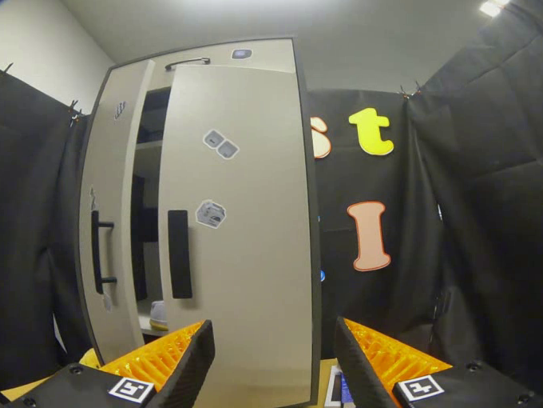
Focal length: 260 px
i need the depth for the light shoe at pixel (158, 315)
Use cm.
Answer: It's roughly 43.6 cm from the lens.
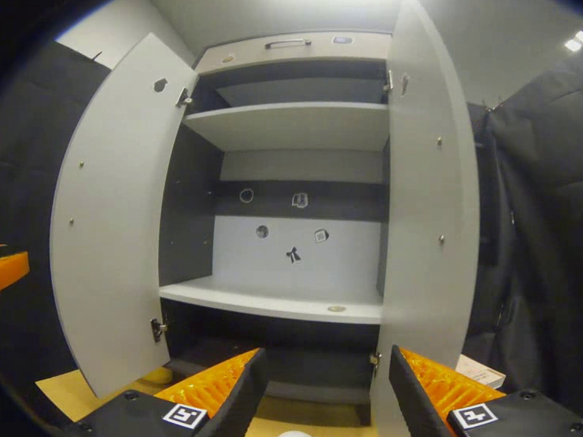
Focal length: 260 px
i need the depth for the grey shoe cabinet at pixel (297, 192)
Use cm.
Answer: It's roughly 73.6 cm from the lens.
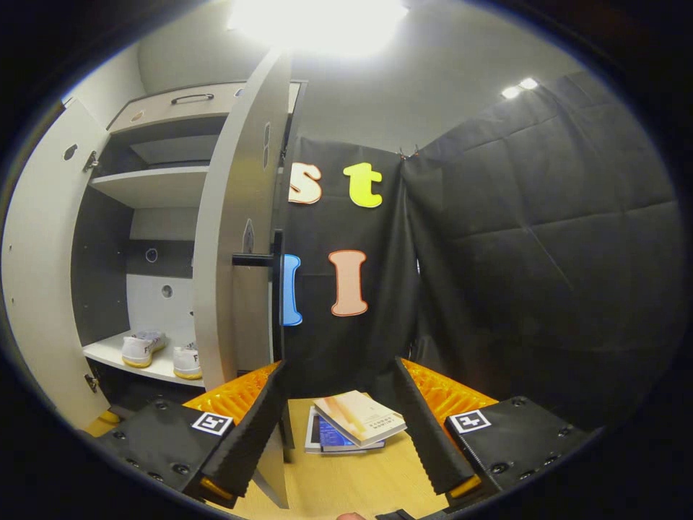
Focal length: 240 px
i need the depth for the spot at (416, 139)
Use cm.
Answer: It's roughly 121.4 cm from the lens.
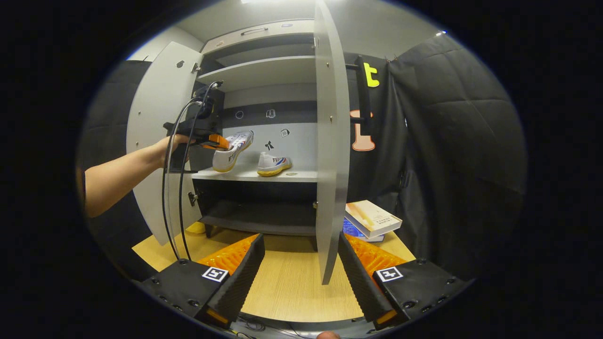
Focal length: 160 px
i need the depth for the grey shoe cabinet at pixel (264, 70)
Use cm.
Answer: It's roughly 44.3 cm from the lens.
